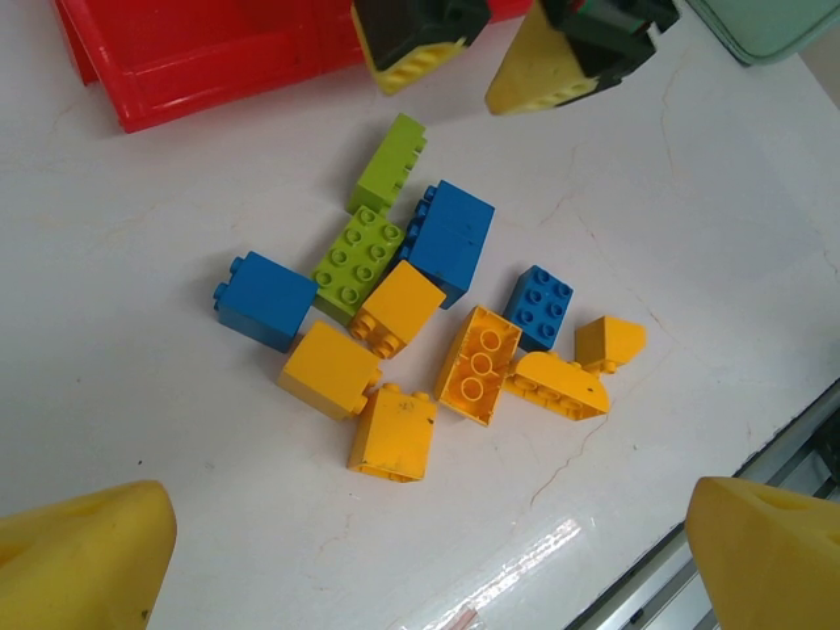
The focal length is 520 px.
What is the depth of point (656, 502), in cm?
32.6
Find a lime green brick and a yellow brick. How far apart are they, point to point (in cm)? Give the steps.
Lime green brick: at (381, 184), depth: about 29.7 cm
Yellow brick: at (331, 373), depth: about 24.9 cm
Gap across the image: about 10.5 cm
Depth gap = 29.7 - 24.9 = 4.8 cm
Straight-line distance = sqrt(gap across the image^2 + depth gap^2) = sqrt(10.5^2 + 4.8^2) = 11.5 cm
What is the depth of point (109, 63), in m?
0.240
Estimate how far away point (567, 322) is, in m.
0.348
